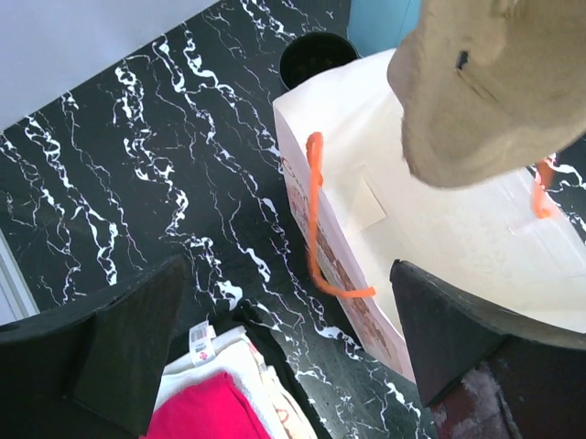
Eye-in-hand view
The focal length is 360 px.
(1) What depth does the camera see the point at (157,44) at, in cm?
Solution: Approximately 56.7 cm.
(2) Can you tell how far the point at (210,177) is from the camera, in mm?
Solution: The depth is 513 mm.
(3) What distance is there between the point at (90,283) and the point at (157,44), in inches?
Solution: About 15.1 in, straight-line.
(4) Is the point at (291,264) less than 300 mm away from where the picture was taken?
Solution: no
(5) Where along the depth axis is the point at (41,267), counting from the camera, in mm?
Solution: 499 mm from the camera.
